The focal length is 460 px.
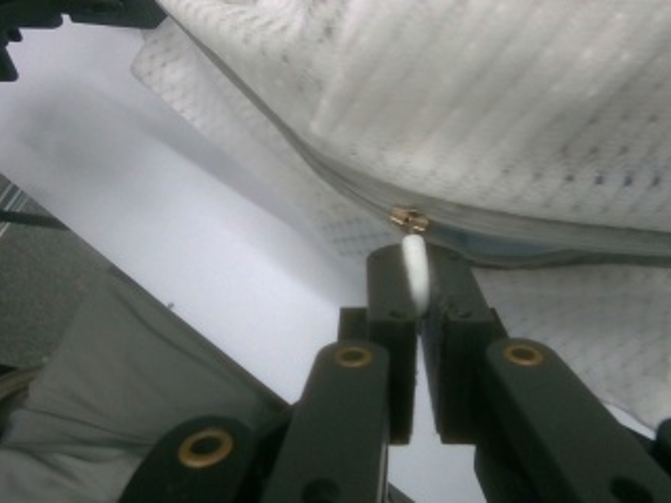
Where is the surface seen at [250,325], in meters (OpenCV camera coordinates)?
(-0.038, 0.034, 0.211)

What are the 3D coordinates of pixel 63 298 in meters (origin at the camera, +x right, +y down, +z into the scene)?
(-0.645, 0.113, 1.131)

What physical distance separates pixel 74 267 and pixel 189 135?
1.052 metres

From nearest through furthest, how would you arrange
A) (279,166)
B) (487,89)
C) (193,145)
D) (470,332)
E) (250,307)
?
(470,332) < (487,89) < (279,166) < (250,307) < (193,145)

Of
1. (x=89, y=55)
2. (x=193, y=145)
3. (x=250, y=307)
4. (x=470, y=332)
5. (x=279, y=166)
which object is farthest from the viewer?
(x=89, y=55)

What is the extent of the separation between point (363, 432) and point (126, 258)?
21.8 centimetres

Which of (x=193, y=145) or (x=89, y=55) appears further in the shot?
(x=89, y=55)

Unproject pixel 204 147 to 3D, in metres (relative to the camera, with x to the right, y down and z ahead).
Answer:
(-0.068, -0.055, 0.246)

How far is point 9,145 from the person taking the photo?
29.3 cm

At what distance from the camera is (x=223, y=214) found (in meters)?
0.231

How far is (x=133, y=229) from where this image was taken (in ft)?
0.808

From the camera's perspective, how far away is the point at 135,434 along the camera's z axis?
31.1cm

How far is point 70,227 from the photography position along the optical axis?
26.1 cm

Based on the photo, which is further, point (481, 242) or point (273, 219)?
point (273, 219)

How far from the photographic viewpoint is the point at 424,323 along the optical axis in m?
0.093

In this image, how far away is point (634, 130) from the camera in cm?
9.4

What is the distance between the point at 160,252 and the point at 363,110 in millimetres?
158

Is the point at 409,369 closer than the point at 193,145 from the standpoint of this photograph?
Yes

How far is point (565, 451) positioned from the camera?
49 mm

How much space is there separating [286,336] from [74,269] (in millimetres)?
1116

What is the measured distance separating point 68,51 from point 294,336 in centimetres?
24.3

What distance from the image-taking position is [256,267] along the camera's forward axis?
0.218 m

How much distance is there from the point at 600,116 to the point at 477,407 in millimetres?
68
